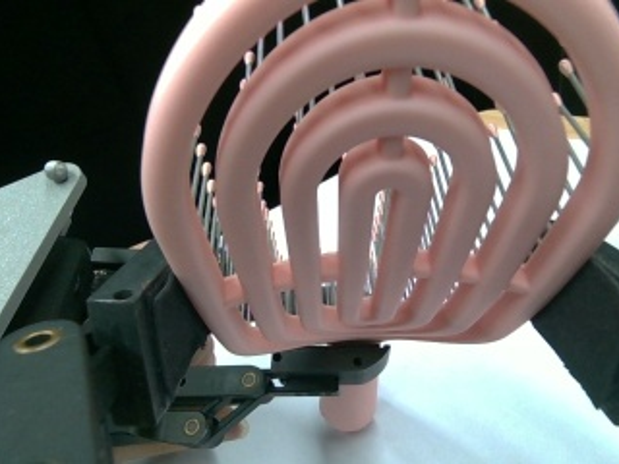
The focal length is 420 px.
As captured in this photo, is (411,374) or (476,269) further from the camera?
(411,374)

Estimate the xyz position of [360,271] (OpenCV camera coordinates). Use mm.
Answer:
(10, 8, 80)

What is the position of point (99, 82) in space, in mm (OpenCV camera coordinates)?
(-409, -294, 846)

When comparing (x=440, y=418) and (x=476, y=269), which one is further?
(x=440, y=418)

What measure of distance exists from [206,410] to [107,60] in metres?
0.884

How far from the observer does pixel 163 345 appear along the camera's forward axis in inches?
2.96

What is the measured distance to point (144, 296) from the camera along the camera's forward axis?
71mm

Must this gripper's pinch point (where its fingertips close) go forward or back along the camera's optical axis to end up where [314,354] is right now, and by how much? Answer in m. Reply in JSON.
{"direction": "forward", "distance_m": 0.027}

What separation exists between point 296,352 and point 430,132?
0.099 meters

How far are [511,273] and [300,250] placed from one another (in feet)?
0.131

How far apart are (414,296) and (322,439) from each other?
17.4cm

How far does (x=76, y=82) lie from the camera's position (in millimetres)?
822

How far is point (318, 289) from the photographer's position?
0.272ft

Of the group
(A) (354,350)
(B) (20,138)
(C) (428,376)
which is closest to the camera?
(A) (354,350)

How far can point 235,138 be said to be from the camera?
6.2 cm

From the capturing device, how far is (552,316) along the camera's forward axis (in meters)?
0.087

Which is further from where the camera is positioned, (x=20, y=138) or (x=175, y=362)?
(x=20, y=138)

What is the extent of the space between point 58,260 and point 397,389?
7.26 inches

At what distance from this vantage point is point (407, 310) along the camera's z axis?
89 millimetres

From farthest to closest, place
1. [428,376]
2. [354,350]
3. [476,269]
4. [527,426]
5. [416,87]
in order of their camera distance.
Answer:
[428,376], [527,426], [354,350], [476,269], [416,87]

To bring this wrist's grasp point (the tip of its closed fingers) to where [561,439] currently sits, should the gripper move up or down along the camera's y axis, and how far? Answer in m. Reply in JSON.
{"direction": "down", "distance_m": 0.090}

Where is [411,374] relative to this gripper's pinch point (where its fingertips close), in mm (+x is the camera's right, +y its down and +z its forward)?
(44, 77, 132)

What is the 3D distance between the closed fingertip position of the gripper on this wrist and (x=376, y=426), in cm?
15.1

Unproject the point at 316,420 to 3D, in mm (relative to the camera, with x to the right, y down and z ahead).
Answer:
(4, 107, 239)

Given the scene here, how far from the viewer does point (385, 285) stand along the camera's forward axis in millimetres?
82

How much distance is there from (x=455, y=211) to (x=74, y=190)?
0.343 feet

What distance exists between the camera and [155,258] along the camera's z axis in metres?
0.082
